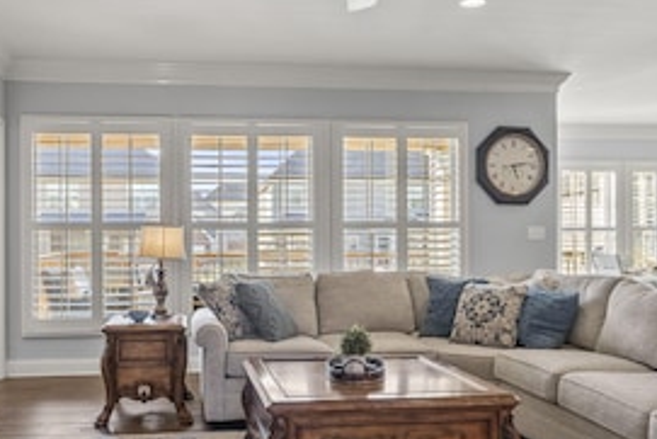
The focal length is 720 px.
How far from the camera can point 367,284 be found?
5141 millimetres

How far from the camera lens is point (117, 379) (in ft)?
13.7

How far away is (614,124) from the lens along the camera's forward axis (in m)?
9.76

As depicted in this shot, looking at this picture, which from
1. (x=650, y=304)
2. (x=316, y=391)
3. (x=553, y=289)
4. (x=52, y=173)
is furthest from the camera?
(x=52, y=173)

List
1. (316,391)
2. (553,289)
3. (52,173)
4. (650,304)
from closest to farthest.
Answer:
1. (316,391)
2. (650,304)
3. (553,289)
4. (52,173)

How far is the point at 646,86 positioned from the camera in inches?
290

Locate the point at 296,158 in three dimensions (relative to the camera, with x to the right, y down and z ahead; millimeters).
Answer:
(-297, -518, 6231)

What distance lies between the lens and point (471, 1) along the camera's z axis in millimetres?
4578

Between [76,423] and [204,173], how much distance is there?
2489mm

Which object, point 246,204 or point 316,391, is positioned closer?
point 316,391

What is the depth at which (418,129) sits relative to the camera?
6507mm

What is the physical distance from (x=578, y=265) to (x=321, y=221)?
15.8 ft

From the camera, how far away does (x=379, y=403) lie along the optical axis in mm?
2793

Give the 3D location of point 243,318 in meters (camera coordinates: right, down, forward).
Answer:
(-0.56, 0.65, 4.58)

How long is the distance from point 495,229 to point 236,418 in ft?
11.1

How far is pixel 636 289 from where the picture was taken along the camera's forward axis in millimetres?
4291

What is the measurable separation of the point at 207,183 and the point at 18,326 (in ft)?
6.43

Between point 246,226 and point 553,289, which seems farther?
point 246,226

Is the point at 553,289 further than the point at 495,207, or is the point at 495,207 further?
the point at 495,207

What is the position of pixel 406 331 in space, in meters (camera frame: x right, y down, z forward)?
(0.52, 0.78, 5.04)

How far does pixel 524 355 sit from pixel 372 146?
2.69 m

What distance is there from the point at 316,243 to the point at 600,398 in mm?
3280

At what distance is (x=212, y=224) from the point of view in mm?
6053
